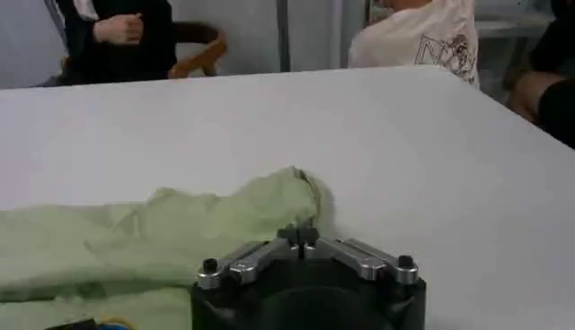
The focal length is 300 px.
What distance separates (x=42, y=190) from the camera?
33.2 cm

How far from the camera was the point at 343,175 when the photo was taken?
0.336 m

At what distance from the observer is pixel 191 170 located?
0.354m

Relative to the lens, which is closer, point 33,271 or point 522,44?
point 33,271

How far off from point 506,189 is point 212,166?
324mm

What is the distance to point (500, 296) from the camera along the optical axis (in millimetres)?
213

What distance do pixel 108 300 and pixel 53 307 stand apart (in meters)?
0.039

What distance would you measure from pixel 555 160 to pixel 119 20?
1.113m

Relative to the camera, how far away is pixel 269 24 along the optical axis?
1.716 m

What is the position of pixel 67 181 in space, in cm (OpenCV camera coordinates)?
(-26.2, 1.3, 34.5)

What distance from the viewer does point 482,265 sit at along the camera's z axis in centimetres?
23.4

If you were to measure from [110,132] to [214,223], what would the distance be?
28.0 cm

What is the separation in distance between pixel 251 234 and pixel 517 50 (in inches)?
72.22

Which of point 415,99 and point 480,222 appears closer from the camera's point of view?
point 480,222

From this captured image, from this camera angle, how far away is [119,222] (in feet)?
0.935

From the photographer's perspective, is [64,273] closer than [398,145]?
Yes

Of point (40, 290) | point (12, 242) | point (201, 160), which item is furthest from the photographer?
point (201, 160)

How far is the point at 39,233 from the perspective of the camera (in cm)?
27.7

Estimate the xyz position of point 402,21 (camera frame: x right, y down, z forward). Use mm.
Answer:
(267, -358, 710)

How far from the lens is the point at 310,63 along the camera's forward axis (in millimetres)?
1846

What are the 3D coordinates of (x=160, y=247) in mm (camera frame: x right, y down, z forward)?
(-114, 66, 258)

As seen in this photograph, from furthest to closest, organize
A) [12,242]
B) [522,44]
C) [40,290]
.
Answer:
[522,44], [12,242], [40,290]

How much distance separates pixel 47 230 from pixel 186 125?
0.225 meters
